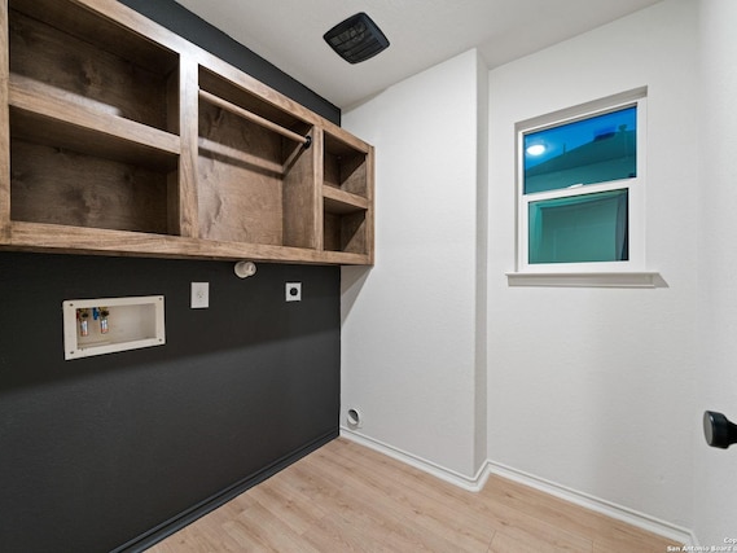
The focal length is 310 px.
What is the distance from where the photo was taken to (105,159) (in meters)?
1.22

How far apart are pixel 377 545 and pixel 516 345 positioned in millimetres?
1200

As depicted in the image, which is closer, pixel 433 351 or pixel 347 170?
pixel 433 351

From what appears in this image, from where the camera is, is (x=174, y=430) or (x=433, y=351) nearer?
(x=174, y=430)

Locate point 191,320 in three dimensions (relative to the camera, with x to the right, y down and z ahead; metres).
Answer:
(-0.86, 0.21, 1.49)

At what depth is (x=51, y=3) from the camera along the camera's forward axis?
97 centimetres

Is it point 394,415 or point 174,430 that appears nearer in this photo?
point 174,430

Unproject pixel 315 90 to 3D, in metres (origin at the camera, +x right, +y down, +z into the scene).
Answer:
(-0.36, -1.24, 2.06)

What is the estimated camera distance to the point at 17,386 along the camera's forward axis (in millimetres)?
1031

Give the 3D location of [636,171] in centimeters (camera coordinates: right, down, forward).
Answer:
(129, -51, 151)

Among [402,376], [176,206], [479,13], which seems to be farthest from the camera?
[402,376]

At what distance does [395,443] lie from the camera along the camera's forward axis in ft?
6.61

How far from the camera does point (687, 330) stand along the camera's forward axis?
1370mm

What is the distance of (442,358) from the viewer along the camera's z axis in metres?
1.82

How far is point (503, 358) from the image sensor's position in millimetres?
1823

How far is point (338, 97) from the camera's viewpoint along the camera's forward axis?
7.05 ft

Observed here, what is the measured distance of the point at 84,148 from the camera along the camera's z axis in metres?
1.13

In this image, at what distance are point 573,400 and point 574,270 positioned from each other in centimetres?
68

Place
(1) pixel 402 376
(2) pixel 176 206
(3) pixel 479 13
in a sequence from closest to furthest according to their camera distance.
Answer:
(2) pixel 176 206 < (3) pixel 479 13 < (1) pixel 402 376

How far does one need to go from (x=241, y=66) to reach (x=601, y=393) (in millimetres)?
2502

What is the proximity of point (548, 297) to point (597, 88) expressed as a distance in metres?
1.07

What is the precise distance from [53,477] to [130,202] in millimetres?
1059

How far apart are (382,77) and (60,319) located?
6.64 ft
